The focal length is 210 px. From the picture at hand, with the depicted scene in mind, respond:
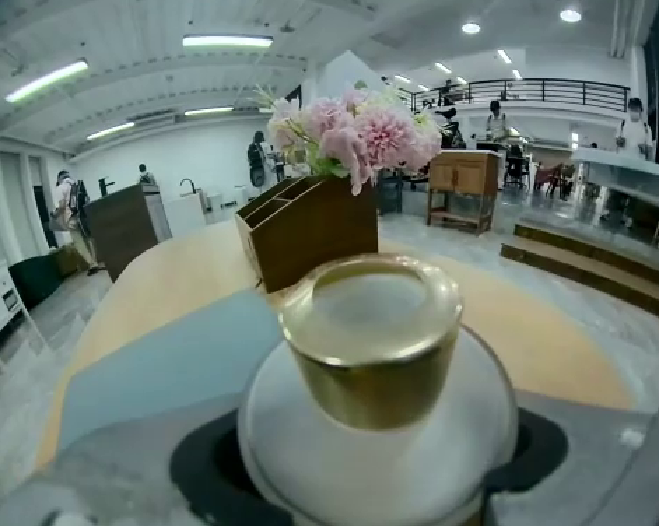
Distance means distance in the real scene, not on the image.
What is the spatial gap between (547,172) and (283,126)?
228.03 inches

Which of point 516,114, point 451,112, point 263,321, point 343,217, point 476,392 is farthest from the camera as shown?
point 516,114

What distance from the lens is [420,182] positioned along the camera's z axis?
2765mm

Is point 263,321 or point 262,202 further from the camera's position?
point 262,202

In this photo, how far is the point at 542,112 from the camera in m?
3.183

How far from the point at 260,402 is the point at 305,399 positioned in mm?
20

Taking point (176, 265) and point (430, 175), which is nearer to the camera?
point (176, 265)

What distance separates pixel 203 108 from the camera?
3.961 meters

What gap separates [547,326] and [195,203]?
11.096 feet

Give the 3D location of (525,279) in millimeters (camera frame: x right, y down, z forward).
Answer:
(1212, 87, 973)

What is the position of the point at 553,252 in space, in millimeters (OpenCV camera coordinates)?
(1551, -103, 984)

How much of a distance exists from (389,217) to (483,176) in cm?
118.3

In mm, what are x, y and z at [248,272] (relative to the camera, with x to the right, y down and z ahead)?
(-118, 12, 306)

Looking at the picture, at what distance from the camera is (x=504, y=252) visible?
122.9 centimetres

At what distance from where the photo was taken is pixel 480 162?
4.524 ft

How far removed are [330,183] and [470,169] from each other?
185.3 centimetres

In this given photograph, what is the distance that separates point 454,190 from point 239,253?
6.269ft

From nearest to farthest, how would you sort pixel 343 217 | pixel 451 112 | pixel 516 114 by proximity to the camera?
pixel 343 217 < pixel 451 112 < pixel 516 114

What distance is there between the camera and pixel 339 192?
234mm

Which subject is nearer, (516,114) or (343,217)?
(343,217)

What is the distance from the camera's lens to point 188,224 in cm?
268.9

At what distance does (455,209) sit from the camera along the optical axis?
199.7cm

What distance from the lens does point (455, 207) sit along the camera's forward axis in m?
1.993
